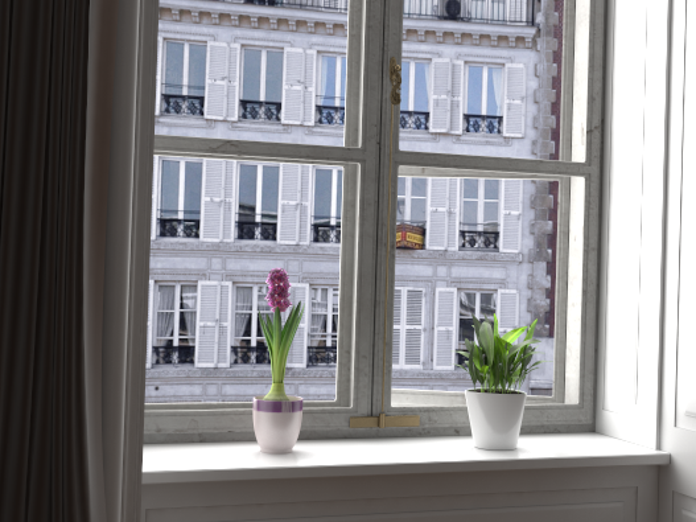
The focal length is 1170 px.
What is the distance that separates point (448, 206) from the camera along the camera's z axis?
6.35m

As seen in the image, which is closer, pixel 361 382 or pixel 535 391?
pixel 361 382

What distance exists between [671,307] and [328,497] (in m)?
1.08

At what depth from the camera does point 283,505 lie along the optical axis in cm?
289

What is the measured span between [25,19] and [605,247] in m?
1.92

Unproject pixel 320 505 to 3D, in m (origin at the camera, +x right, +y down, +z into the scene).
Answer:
(-0.07, 0.61, 2.92)

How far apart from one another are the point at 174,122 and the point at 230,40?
525 millimetres

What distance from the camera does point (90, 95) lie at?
226 centimetres

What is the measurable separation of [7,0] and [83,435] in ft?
2.79

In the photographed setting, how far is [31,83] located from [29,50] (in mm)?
64

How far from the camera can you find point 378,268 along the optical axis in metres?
3.29

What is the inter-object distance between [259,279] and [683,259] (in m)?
3.30

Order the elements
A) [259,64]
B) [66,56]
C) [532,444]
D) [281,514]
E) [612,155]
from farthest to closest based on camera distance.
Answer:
1. [259,64]
2. [612,155]
3. [532,444]
4. [281,514]
5. [66,56]

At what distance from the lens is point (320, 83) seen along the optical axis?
6216 mm

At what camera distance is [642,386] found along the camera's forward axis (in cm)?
330

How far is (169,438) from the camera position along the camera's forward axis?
312 cm

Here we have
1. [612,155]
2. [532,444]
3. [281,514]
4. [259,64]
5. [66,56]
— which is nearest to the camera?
[66,56]

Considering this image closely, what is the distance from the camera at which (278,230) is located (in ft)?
20.2

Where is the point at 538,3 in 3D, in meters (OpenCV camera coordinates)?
(1.05, -1.42, 6.38)

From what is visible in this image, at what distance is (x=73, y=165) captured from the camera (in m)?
2.27

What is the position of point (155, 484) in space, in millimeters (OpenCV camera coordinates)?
(-454, 526, 2786)

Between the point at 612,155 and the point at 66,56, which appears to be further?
the point at 612,155

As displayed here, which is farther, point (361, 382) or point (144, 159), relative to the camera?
point (361, 382)
